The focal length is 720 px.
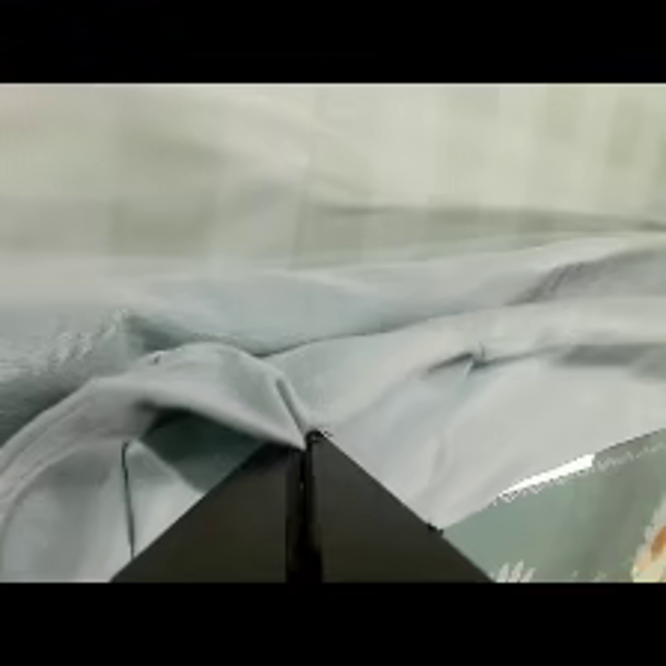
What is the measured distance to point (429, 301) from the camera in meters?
0.337

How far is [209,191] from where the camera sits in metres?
0.245

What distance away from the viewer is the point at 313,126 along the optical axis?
26.9 cm

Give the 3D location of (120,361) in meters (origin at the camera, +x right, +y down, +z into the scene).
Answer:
(-0.063, 0.006, 0.236)

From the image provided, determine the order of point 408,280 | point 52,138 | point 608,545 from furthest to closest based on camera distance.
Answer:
point 608,545 → point 408,280 → point 52,138

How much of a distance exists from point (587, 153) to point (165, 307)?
0.279 meters

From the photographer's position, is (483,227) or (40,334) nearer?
(40,334)

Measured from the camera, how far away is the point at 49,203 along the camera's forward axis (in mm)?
209

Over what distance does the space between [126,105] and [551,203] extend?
256mm

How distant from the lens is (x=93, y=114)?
0.213 metres

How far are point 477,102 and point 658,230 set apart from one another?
9.13 inches

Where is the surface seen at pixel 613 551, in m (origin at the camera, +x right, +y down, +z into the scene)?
(0.259, 0.177, 0.609)

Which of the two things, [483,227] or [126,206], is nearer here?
[126,206]

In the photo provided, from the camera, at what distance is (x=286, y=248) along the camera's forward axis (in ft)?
0.898

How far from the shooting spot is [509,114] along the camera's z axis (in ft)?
1.143

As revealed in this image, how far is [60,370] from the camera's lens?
0.223 meters

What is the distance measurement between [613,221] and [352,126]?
23.8cm

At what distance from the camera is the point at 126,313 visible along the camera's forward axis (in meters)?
0.234

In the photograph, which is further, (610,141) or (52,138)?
(610,141)

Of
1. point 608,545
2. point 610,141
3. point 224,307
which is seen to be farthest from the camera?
point 608,545

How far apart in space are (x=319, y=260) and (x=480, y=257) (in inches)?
4.19

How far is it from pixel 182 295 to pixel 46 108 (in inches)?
2.89

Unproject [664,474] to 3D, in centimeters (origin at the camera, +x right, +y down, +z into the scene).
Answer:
(31.7, 11.6, 63.9)
